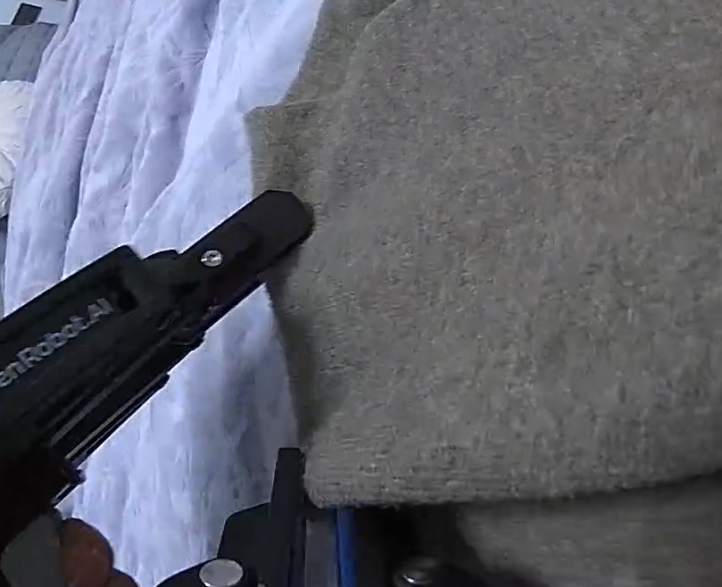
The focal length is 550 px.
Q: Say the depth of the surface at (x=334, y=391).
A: Approx. 136 mm
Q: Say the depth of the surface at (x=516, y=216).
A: Approx. 105 mm
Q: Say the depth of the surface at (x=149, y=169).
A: Approx. 400 mm
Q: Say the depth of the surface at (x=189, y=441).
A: Approx. 245 mm
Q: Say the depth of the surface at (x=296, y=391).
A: Approx. 150 mm
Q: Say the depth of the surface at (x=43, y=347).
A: Approx. 105 mm
